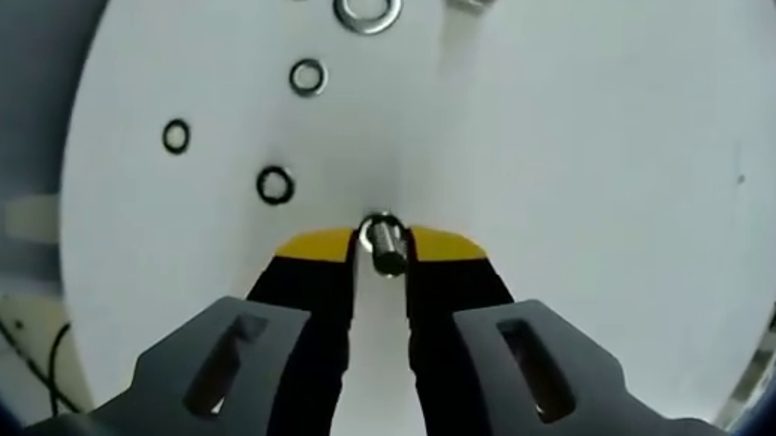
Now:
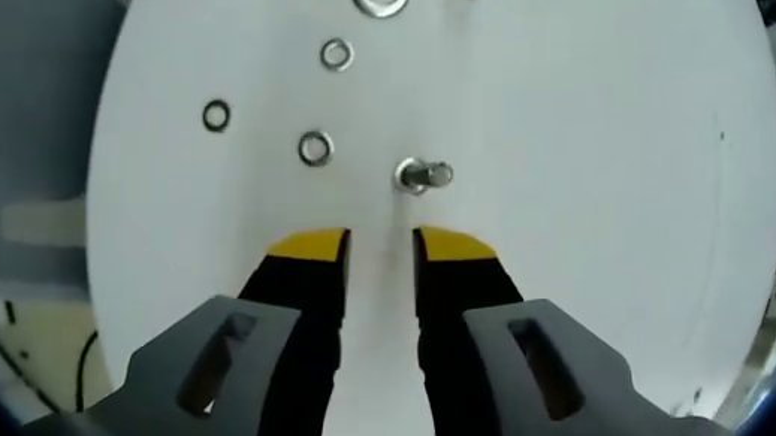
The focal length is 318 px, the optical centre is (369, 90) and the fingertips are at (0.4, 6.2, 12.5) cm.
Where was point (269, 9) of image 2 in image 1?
[242, 20]
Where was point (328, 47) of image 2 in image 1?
[299, 67]
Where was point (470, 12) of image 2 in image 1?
[474, 31]
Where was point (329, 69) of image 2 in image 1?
[299, 93]
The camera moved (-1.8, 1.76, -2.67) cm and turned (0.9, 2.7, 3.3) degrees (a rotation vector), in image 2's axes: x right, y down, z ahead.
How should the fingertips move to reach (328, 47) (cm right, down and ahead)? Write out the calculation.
Match in image 1: (299, 67)
Lens distortion: small
With the camera's turn undone = (299, 67) rotated by (-0.9, -2.7, -3.3) degrees = (282, 76)
Disparity in x = 282 - 328 = -46 px
Pixels from centre = 282 - 369 = -87 px
Depth = (focal length * move right - pixels from centre * move ahead) / disparity = (318 * (-1.8) - (-87) * (-2.67)) / (-46) = (-572.4 - 232.29) / (-46) = -804.69 / (-46) = 17.5 cm
Right of the camera = (x - centre x) * depth / focal length = (328 - 369) * 17.5 / 318 = -2.3 cm
Down from the camera = (y - centre y) * depth / focal length = (47 - 90) * 17.5 / 318 = -2.4 cm
Offset = (right, down, depth) - fingertips = (-2.3, -2.4, 17.5) - (0.4, 6.2, 12.5) = (-2.7, -8.6, 5.0) cm
Between the fingers? no
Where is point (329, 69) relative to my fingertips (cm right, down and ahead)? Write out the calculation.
Match in image 1: (299, 93)
Lens distortion: small
With the camera's turn undone = (299, 93) rotated by (-0.9, -2.7, -3.3) degrees = (284, 103)
Disparity in x = 284 - 329 = -45 px
Pixels from centre = 284 - 369 = -85 px
Depth = (focal length * move right - pixels from centre * move ahead) / disparity = (318 * (-1.8) - (-85) * (-2.67)) / (-45) = (-572.4 - 226.95) / (-45) = -799.35 / (-45) = 17.8 cm
Right of the camera = (x - centre x) * depth / focal length = (329 - 369) * 17.8 / 318 = -2.2 cm
Down from the camera = (y - centre y) * depth / focal length = (69 - 90) * 17.8 / 318 = -1.2 cm
Offset = (right, down, depth) - fingertips = (-2.2, -1.2, 17.8) - (0.4, 6.2, 12.5) = (-2.6, -7.4, 5.3) cm
Between the fingers? no
